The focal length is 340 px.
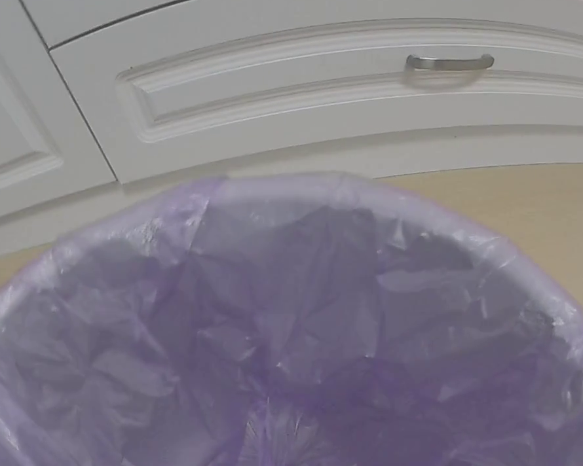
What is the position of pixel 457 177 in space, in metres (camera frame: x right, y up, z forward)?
(0.237, 0.082, 0.497)

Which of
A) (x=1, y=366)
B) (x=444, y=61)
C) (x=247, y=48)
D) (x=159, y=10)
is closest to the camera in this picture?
(x=1, y=366)

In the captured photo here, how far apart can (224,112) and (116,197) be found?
180mm

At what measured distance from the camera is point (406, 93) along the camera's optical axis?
0.396 m

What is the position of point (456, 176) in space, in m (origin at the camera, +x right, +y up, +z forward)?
(0.236, 0.084, 0.499)

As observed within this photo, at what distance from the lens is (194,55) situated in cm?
31.3

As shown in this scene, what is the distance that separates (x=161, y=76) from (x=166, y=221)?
266mm

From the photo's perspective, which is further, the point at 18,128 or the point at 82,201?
the point at 82,201

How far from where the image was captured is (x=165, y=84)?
0.324 metres

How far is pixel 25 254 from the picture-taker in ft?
1.383

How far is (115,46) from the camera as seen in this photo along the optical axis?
280 mm

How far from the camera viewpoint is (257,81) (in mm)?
348

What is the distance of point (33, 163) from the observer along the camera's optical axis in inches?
13.09

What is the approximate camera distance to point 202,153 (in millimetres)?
392

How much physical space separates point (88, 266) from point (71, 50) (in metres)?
0.279

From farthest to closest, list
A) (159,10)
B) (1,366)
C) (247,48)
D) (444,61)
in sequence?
(444,61) > (247,48) > (159,10) > (1,366)

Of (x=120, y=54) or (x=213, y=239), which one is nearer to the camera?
(x=213, y=239)

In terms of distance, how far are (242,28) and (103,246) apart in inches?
11.05

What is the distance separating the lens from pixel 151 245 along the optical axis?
0.116 m

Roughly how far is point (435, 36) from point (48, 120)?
0.418 m

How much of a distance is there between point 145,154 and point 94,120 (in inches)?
2.81

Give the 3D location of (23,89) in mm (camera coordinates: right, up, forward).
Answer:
(-256, 166, 271)

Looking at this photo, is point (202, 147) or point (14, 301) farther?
point (202, 147)
